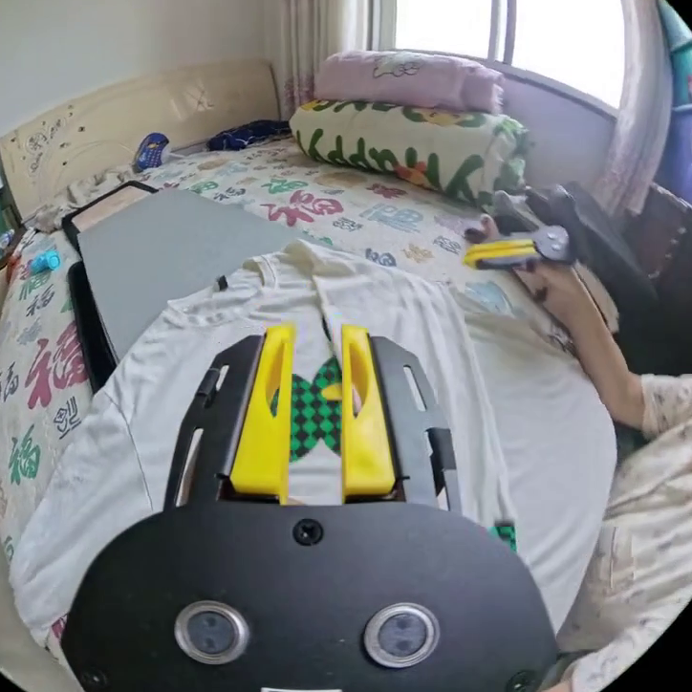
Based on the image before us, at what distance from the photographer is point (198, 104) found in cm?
133.2

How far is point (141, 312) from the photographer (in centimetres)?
46.4

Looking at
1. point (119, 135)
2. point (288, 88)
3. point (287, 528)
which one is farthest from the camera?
point (288, 88)

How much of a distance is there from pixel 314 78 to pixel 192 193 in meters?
0.995

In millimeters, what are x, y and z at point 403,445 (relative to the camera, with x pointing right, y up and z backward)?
(17, -29, -75)

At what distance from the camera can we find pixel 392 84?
0.806 metres

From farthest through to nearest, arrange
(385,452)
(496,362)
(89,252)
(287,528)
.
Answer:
(89,252), (496,362), (385,452), (287,528)

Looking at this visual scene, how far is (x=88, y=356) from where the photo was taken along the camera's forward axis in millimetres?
383

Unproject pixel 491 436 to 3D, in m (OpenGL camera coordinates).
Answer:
(0.211, -0.132, -0.349)

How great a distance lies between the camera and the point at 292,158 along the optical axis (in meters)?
1.232

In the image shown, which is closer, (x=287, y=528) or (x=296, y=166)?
(x=287, y=528)

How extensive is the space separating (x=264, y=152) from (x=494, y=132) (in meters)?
1.311

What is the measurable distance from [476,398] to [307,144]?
1405 millimetres

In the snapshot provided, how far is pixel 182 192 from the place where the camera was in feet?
3.008

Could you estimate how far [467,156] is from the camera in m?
0.754

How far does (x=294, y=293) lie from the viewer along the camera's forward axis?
0.508 m

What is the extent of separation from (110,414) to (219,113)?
240.7 cm

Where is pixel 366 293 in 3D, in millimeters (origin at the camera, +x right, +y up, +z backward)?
(41, 101, -518)

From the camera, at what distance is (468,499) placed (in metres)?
0.297

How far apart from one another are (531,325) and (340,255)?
453 millimetres

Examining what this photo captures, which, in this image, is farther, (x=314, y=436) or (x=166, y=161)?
(x=166, y=161)

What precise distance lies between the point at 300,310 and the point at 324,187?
27.12 inches
